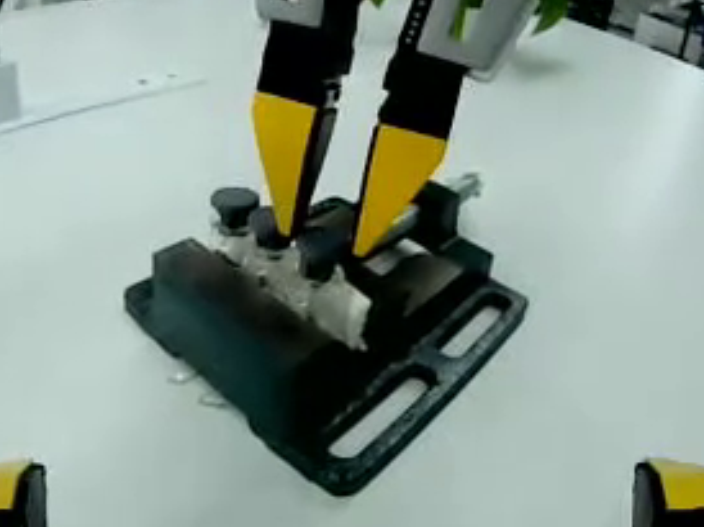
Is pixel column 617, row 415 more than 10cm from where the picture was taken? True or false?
true
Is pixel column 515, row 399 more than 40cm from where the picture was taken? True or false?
false
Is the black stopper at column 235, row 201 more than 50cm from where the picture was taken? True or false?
false
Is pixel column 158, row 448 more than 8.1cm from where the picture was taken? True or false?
true
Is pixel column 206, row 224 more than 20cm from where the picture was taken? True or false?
true
